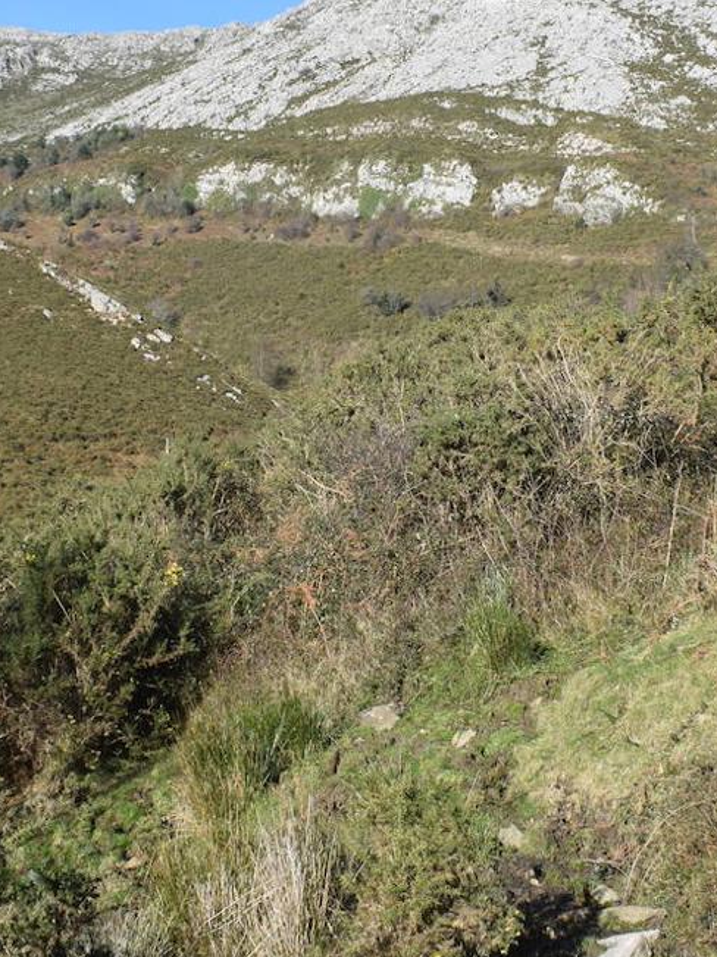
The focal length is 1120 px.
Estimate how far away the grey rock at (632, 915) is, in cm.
418.4
